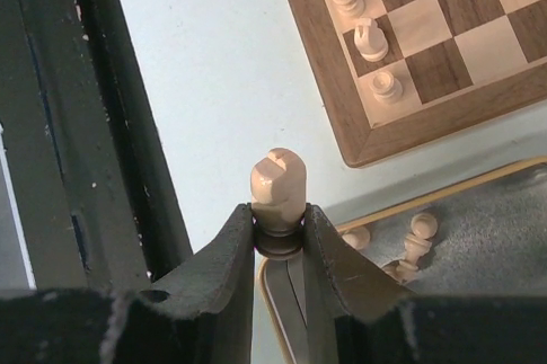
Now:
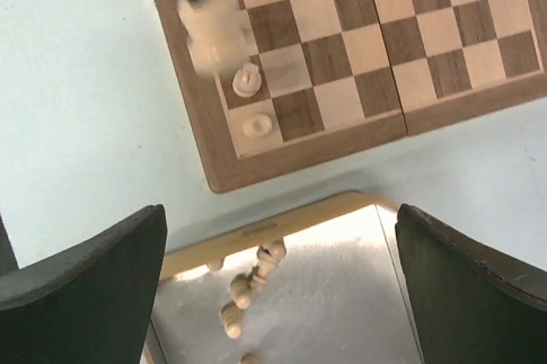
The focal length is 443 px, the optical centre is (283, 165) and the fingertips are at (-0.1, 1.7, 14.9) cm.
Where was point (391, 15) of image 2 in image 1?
out of view
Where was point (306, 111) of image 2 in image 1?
[447, 65]
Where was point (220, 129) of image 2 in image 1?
[351, 98]
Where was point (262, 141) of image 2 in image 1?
[397, 106]
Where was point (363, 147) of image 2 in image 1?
[529, 99]
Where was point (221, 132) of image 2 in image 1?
[352, 101]
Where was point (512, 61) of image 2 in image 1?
out of view
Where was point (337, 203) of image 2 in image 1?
[498, 170]
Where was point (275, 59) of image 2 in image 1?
[406, 15]
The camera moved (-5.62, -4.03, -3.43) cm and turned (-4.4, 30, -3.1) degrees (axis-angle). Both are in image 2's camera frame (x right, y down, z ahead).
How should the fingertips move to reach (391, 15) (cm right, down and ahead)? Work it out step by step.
Match in image 1: out of view, so can't triangulate
Depth by eye ≈ 30.8 cm
Right of the camera = (x − centre x) × depth / focal length = (391 − 283) × 30.8 / 443 = 7.5 cm
Down from the camera = (y − centre y) × depth / focal length = (15 − 165) × 30.8 / 443 = -10.4 cm
From the fingertips = (right, down, depth) − fingertips = (7.5, -10.4, 30.8) − (-0.1, 1.7, 14.9) = (7.6, -12.1, 15.9) cm
Is that point where the fingertips would close? no
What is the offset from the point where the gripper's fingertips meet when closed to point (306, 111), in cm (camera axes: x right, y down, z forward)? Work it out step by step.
Match in image 1: (447, 65)
Lens distortion: small
Corrected for the turn = (447, 65) rotated by (4.4, -30, 3.1) degrees = (214, 37)
Parallax in x = 214 − 306 = -92 px
Pixels from centre = 214 − 283 = -69 px
Depth = (focal length × move right − pixels from centre × move ahead) / parallax = (443 × (-5.62) − (-69) × (-3.43)) / (-92) = (-2489.66 − 236.67) / (-92) = -2726.33 / (-92) = 29.6 cm
Right of the camera = (x − centre x) × depth / focal length = (306 − 283) × 29.6 / 443 = 1.5 cm
Down from the camera = (y − centre y) × depth / focal length = (111 − 165) × 29.6 / 443 = -3.6 cm
From the fingertips = (right, down, depth) − fingertips = (1.5, -3.6, 29.6) − (-0.1, 1.7, 14.9) = (1.6, -5.3, 14.7) cm
Is that point where the fingertips would close? no
